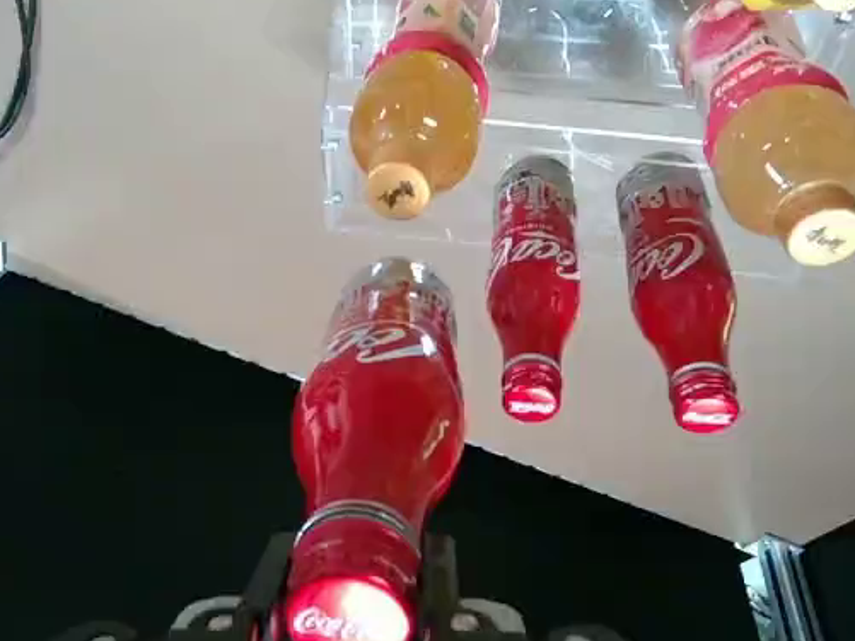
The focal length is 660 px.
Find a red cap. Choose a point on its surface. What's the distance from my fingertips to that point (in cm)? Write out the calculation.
Where the fingertips would meet: pixel (364, 568), depth ≈ 15.6 cm
Red cap: pixel (352, 566), depth ≈ 12.3 cm
Forward = object depth − fingertip depth = 12.3 − 15.6 = -3.3 cm
Right of the fingertips ≈ 0.0 cm
Down from the fingertips ≈ -1.1 cm
Total distance = √(forward² + right² + down²) = √((-3.3)² + 0.0² + (-1.1)²) = 3.5 cm
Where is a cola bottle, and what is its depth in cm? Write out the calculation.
Pixel: (379, 411)
Edge pixels: (296, 460), (455, 466)
Apparent size = √((455 − 296)² + (466 − 460)²) = 159 px
True size ≈ 4.1 cm
Distance from the camera = focal length × true size / apparent size = 660 × 4.1 / 159 = 17.0 cm
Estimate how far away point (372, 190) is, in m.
0.288
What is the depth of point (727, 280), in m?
0.332
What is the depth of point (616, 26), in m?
0.498
